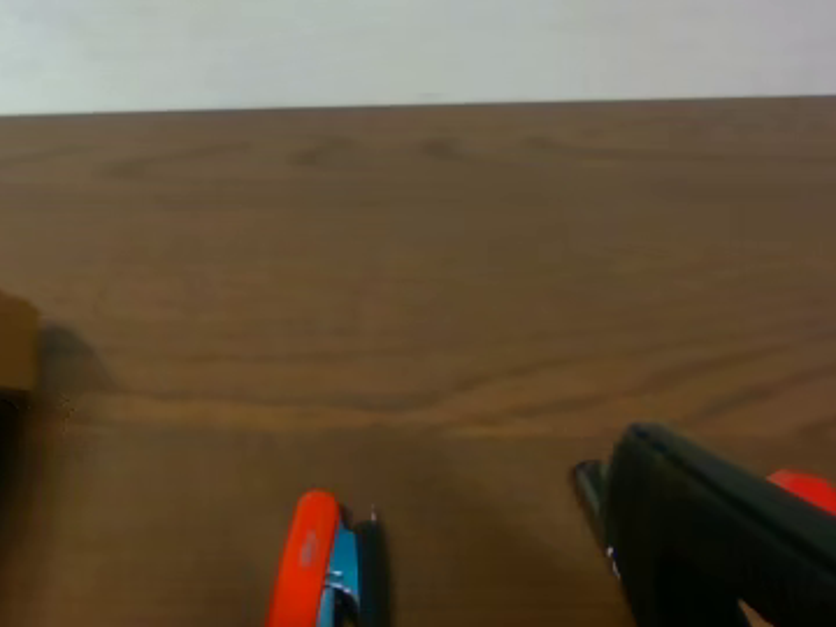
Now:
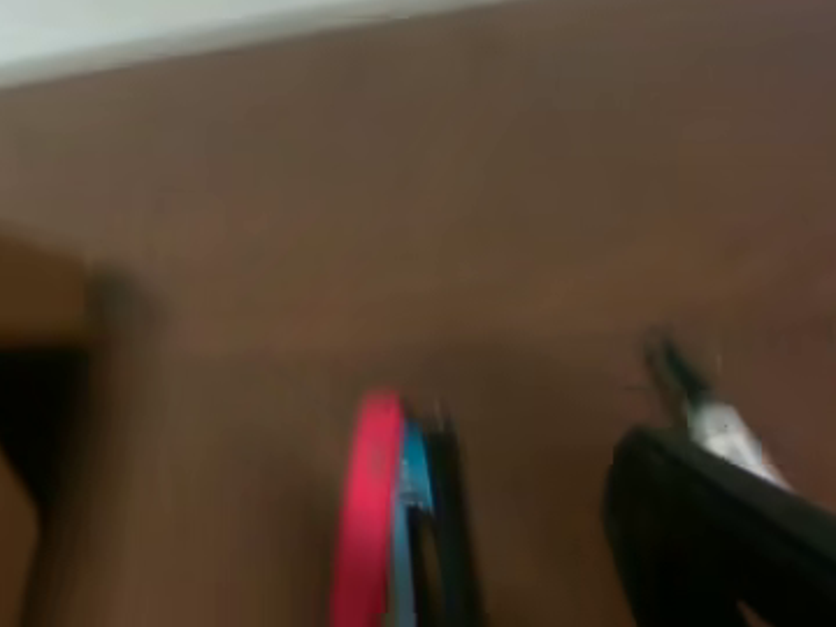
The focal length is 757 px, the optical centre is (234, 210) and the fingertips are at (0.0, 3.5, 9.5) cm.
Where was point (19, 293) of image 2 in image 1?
out of view
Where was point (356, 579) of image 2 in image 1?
out of view
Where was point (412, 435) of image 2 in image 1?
[343, 521]
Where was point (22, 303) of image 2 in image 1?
out of view
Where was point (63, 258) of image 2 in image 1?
[22, 304]
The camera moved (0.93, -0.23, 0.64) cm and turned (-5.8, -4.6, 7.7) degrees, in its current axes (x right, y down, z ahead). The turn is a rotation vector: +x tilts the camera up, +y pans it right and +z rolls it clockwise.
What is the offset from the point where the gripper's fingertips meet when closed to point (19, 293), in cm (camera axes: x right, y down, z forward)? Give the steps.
In image 1: out of view, so can't triangulate
Depth ≈ 28.7 cm
Right of the camera = (x − centre x) × depth ÷ focal length = (19 − 234) × 28.7 ÷ 757 = -8.2 cm
Down from the camera = (y − centre y) × depth ÷ focal length = (293 − 210) × 28.7 ÷ 757 = 3.1 cm
Offset = (right, down, depth) − fingertips = (-8.2, 3.1, 28.7) − (0.0, 3.5, 9.5) = (-8.2, -0.4, 19.2) cm
If I closed now, would that point be between the fingertips? no
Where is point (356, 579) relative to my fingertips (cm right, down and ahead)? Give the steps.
In image 1: out of view, so can't triangulate
Depth ≈ 22.7 cm
Right of the camera = (x − centre x) × depth ÷ focal length = (356 − 234) × 22.7 ÷ 757 = 3.7 cm
Down from the camera = (y − centre y) × depth ÷ focal length = (579 − 210) × 22.7 ÷ 757 = 11.1 cm
Offset = (right, down, depth) − fingertips = (3.7, 11.1, 22.7) − (0.0, 3.5, 9.5) = (3.7, 7.6, 13.2) cm
If I closed now, would that point be between the fingertips? no
